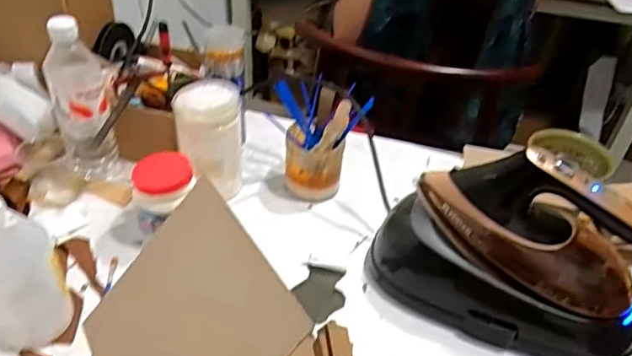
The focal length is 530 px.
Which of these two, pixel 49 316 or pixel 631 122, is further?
pixel 631 122

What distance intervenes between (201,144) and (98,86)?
158 millimetres

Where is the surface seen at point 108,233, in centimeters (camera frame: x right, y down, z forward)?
(-26.8, 7.1, 68.8)

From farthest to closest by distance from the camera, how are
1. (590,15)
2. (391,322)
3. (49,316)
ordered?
(590,15)
(391,322)
(49,316)

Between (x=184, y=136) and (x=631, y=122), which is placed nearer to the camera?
(x=184, y=136)

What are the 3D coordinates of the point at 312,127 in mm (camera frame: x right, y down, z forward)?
(-5, -71, 753)

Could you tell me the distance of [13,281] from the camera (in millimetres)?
526

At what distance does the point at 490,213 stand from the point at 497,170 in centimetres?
5.1

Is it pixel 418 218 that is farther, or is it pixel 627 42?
pixel 627 42

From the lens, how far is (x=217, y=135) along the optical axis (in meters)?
0.680

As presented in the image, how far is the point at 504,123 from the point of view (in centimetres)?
130.2

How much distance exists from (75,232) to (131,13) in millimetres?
499

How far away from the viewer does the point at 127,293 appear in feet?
1.535

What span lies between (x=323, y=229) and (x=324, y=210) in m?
0.039

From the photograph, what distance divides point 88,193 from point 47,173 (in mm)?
58

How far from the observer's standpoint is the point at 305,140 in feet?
2.479

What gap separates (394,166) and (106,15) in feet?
1.639

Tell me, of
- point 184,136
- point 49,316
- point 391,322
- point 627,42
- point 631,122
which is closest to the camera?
point 49,316

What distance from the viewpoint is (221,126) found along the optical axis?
26.46 inches

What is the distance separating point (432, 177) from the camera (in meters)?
0.595

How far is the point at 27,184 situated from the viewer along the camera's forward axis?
74.3cm

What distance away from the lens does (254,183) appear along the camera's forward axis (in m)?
0.776

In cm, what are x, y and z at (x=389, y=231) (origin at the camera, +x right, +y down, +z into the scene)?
(8.9, 6.5, 64.4)
